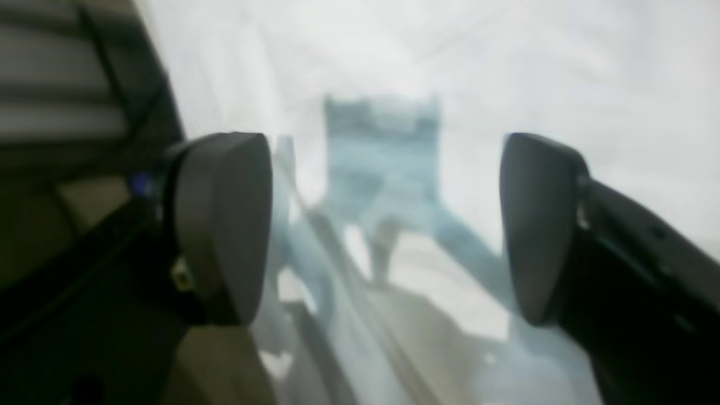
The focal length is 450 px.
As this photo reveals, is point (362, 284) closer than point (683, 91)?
No

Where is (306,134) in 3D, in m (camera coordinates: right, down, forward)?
(-0.018, -0.024, 0.162)

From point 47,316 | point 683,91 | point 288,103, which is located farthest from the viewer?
point 288,103

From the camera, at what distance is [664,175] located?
125 mm

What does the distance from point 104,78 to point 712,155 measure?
0.706ft

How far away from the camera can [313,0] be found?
6.10 inches

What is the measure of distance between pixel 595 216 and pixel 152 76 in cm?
18.8

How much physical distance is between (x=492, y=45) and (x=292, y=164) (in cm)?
7.9

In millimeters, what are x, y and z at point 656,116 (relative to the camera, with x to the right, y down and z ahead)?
(86, -25, 123)

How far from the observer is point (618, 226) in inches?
2.67

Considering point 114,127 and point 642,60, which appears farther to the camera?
point 114,127

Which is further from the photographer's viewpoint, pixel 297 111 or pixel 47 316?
pixel 297 111

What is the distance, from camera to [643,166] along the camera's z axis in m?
0.13

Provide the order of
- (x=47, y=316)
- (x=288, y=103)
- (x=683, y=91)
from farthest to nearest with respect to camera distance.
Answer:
(x=288, y=103) > (x=683, y=91) > (x=47, y=316)

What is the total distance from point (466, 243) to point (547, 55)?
0.218 feet

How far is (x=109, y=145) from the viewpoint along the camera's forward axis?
0.19 m

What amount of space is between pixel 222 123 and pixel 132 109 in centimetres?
4.8

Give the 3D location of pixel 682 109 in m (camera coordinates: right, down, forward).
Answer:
(0.092, -0.026, 0.120)

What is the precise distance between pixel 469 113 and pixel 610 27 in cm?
4.8

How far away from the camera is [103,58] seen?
19.0 cm

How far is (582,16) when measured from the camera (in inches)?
4.92

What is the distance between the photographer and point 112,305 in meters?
0.07

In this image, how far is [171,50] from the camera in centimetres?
17.4
